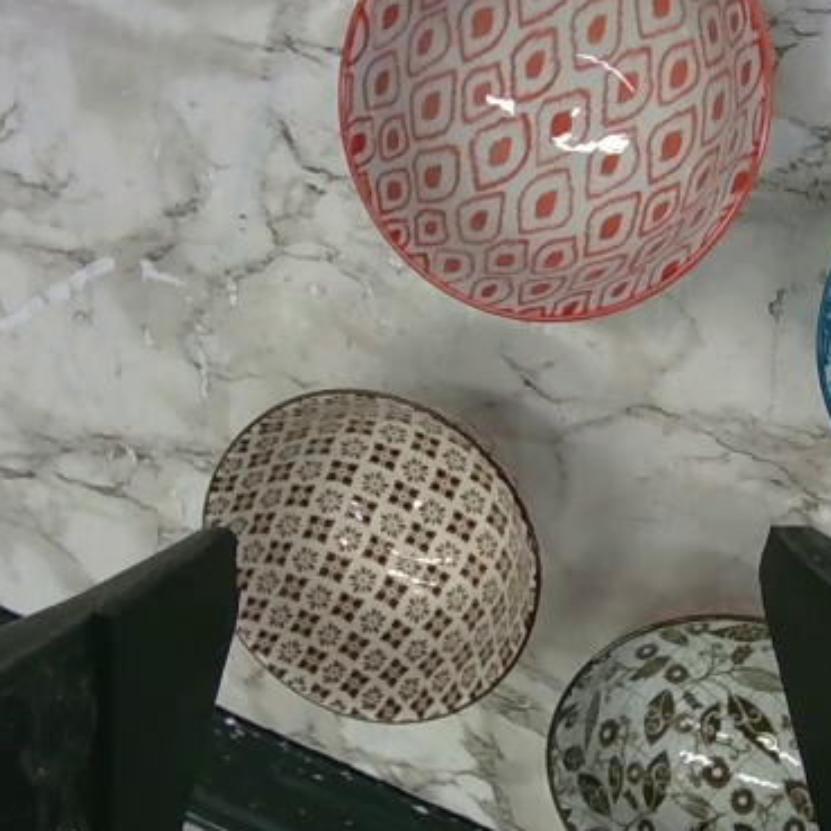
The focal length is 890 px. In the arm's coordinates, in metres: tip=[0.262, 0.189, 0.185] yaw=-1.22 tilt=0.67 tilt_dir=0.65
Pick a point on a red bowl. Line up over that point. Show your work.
Red bowl: at (555, 97)
Where the gripper would land: (621, 367)
Gap right in the image: about -0.022 m
Gap up in the image: about 0.089 m
Image right, in the arm's axes = (cos(yaw), sin(yaw)) = (cos(-1.22), sin(-1.22)) = (0.344, -0.939)
Image up, in the arm's axes = (-sin(yaw), cos(yaw)) = (0.939, 0.344)
Move = gap right * image right + gap up * image up = -0.022 * (0.344, -0.939) + 0.089 * (0.939, 0.344) = (0.076, 0.051) m
Target = tip + move = (0.262, 0.189) + (0.076, 0.051) = (0.338, 0.240) m
Length of the move = sqrt(0.076^2 + 0.051^2) = 0.092 m
Lined up before moving (within 0.02 m)? 0.092 >= 0.02, so no
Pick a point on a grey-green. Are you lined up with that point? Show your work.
Grey-green: at (699, 771)
Where the gripper would land: (621, 367)
Gap right in the image: about 0.035 m
Gap up in the image: about -0.150 m
Image right, in the arm's axes = (cos(yaw), sin(yaw)) = (cos(-1.22), sin(-1.22)) = (0.344, -0.939)
Image up, in the arm's axes = (-sin(yaw), cos(yaw)) = (0.939, 0.344)
Move = gap right * image right + gap up * image up = 0.035 * (0.344, -0.939) + (-0.150) * (0.939, 0.344) = (-0.129, -0.084) m
Target = tip + move = (0.262, 0.189) + (-0.129, -0.084) = (0.133, 0.105) m
Length of the move = sqrt((-0.129)^2 + (-0.084)^2) = 0.154 m
Lined up (within 0.02 m)? 0.154 >= 0.02, so no
